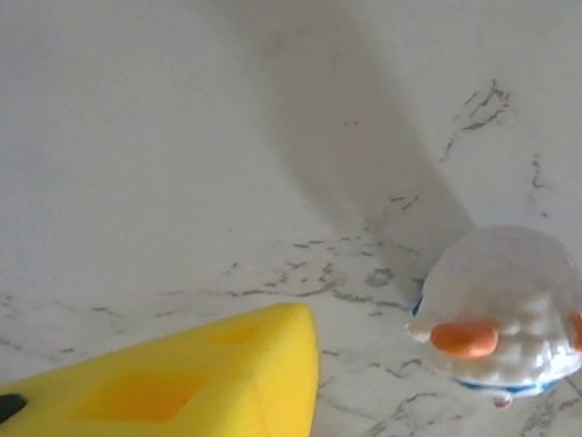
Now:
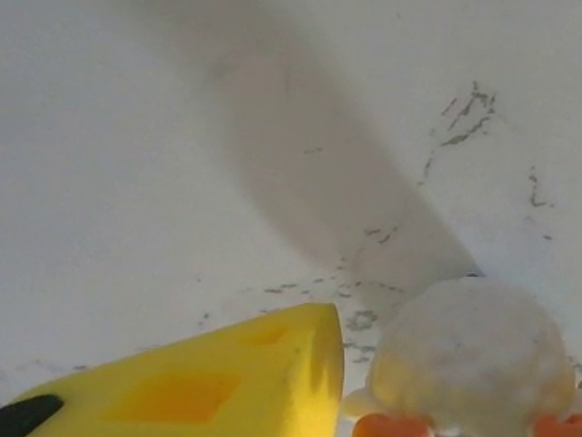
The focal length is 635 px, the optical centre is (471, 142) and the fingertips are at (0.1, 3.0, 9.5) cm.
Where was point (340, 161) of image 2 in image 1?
[373, 135]
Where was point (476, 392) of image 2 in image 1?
[532, 300]
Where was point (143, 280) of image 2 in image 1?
[175, 229]
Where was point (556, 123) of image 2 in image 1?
[557, 120]
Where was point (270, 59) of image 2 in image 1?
[320, 42]
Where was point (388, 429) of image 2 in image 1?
[462, 329]
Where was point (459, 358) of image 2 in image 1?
[514, 274]
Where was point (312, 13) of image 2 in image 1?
[362, 7]
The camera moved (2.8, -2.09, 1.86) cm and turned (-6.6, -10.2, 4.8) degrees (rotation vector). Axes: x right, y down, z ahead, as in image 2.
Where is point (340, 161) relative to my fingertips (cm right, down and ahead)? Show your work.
In image 1: (373, 135)
Lens distortion: small
Corrected for the turn = (373, 135) rotated by (6.6, 10.2, -4.8) degrees = (483, 65)
Disparity in x = 483 - 340 = 143 px
Pixels from centre = 483 - 471 = 12 px
Depth = (focal length * move right - pixels from centre * move ahead) / disparity = (635 * 2.8 - 12 * 1.86) / 143 = (1778 - 22.32) / 143 = 1755.68 / 143 = 12.3 cm
Right of the camera = (x - centre x) * depth / focal length = (340 - 471) * 12.3 / 635 = -2.5 cm
Down from the camera = (y - centre y) * depth / focal length = (161 - 142) * 12.3 / 635 = 0.4 cm
Offset = (right, down, depth) - fingertips = (-2.5, 0.4, 12.3) - (0.1, 3.0, 9.5) = (-2.6, -2.6, 2.8) cm
Would the fingertips close on that exact spot? no
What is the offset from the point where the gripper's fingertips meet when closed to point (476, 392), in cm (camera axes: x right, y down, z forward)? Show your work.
In image 1: (532, 300)
Lens distortion: small
Corrected for the turn = (532, 300) rotated by (6.6, 10.2, -4.8) degrees = (657, 218)
Disparity in x = 657 - 476 = 181 px
Pixels from centre = 657 - 471 = 186 px
Depth = (focal length * move right - pixels from centre * move ahead) / disparity = (635 * 2.8 - 186 * 1.86) / 181 = (1778 - 345.96) / 181 = 1432.04 / 181 = 7.9 cm
Right of the camera = (x - centre x) * depth / focal length = (476 - 471) * 7.9 / 635 = 0.1 cm
Down from the camera = (y - centre y) * depth / focal length = (392 - 142) * 7.9 / 635 = 3.1 cm
Offset = (right, down, depth) - fingertips = (0.1, 3.1, 7.9) - (0.1, 3.0, 9.5) = (0.0, 0.1, -1.6) cm
Would the fingertips close on that exact spot? yes
